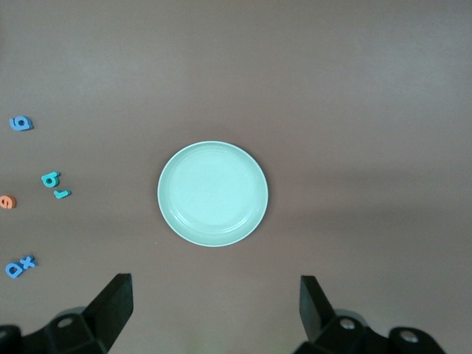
Prompt: how far left right up down to get on the plate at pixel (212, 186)
Options: 0.03 m left, then 0.00 m up | 0.03 m right, then 0.00 m up
Response: 0.03 m left, then 0.00 m up

Prompt: If the hand keeps moving straight where it points, how far until the fingertips are level with the plate?
Options: 0.37 m | 0.23 m | 0.14 m | 0.61 m
Response: 0.37 m

